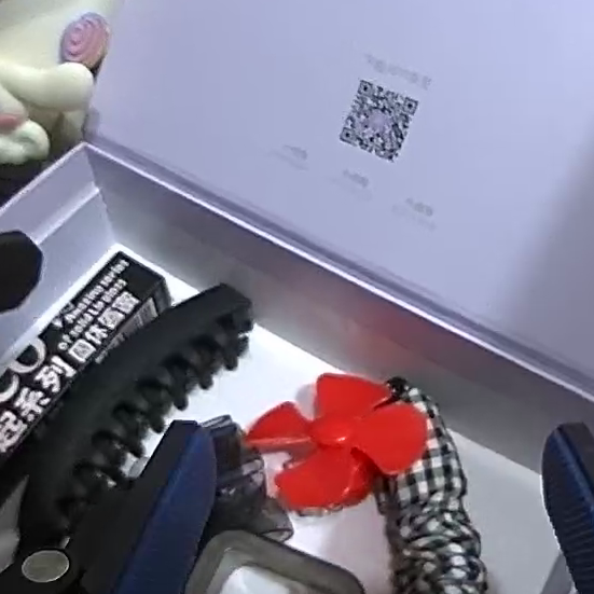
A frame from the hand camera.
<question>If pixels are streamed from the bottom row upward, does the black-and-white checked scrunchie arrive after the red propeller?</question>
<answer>no</answer>
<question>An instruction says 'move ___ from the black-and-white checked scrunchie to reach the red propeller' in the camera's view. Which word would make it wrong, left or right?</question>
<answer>right</answer>
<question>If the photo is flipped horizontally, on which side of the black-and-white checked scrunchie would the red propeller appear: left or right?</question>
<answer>right</answer>
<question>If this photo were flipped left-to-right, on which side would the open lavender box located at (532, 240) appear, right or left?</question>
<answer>left</answer>
